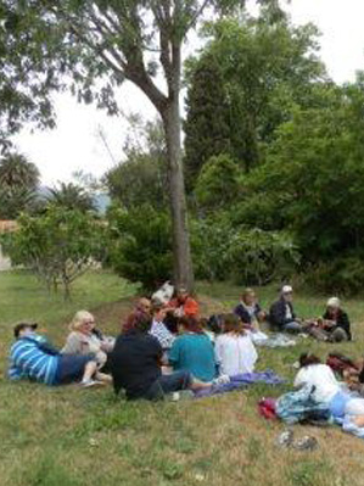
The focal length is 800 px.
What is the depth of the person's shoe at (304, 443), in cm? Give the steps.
Edge pixels: (293, 443), (318, 442)
Real size across the view ≈ 21.5 cm
Apparent size = √((318 − 293)² + (443 − 442)²) = 25 px
Depth = focal length × real size ÷ apparent size = 800 × 21.5 ÷ 25 = 688.0 cm
